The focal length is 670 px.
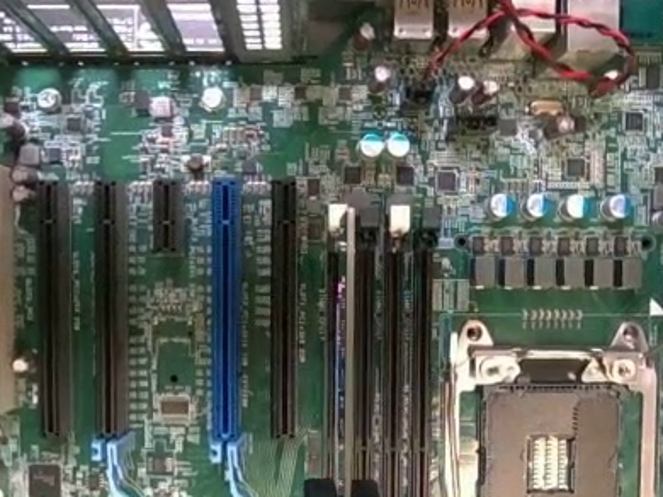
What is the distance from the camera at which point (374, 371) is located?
235mm

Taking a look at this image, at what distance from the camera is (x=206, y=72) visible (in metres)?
0.24

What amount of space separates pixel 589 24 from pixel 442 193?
0.225 feet

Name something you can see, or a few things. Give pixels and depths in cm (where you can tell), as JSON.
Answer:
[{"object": "CPU socket", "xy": [546, 457], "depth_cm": 23.9}, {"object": "ram", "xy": [345, 339]}, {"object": "motherboard", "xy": [172, 148], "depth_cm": 24.0}]

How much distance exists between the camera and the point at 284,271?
0.757 feet

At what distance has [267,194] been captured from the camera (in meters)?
0.24

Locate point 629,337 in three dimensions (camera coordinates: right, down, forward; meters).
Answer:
(0.107, 0.032, 0.244)

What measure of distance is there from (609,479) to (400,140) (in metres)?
0.14

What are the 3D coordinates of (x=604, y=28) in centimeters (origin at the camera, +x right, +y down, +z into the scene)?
(8.4, -6.8, 21.9)

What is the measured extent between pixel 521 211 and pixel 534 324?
4.0 centimetres

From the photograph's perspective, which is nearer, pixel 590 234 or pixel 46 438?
pixel 46 438

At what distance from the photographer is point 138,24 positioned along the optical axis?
21.4cm

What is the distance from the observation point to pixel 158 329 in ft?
0.77

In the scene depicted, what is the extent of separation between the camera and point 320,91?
24.4 centimetres

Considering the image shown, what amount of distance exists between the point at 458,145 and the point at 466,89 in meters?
0.02

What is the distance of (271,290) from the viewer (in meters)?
0.23
